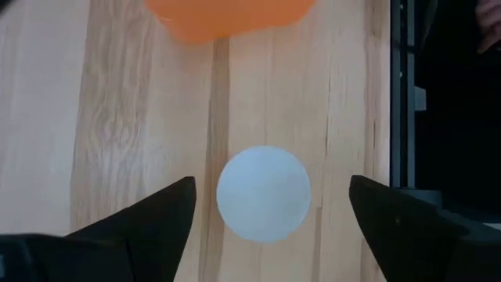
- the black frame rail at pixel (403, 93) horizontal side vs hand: Right.
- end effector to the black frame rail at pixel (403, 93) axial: 117 mm.
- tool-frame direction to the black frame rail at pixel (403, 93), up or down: Up.
